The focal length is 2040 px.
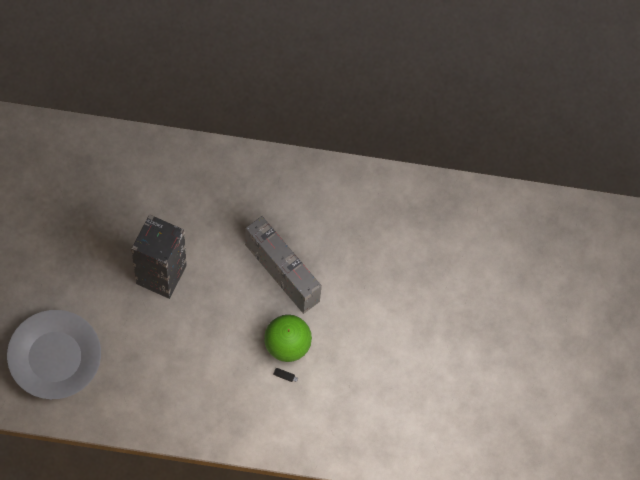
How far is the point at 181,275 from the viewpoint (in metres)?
3.62

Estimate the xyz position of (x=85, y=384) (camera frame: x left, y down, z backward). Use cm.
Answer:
(40.5, 24.9, -352.2)

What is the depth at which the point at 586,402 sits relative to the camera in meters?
3.56

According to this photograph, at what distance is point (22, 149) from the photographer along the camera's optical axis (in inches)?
145.33

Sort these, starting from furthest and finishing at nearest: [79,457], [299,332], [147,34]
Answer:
[147,34] → [79,457] → [299,332]

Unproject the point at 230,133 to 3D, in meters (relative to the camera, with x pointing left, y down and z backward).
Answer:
(0.192, -0.229, -4.387)

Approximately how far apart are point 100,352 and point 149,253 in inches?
8.82

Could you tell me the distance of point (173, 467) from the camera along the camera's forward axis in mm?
4125

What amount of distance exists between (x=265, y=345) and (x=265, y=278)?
140 mm

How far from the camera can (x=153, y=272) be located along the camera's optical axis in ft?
11.49

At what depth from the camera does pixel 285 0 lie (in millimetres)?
4504

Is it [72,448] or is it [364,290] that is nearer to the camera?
[364,290]

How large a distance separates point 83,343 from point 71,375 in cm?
6.0

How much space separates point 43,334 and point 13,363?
76 millimetres

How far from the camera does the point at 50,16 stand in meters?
4.47

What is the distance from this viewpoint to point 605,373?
358.5 cm

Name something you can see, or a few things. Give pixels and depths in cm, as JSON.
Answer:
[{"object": "plate", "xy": [54, 354], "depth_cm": 355.4}]
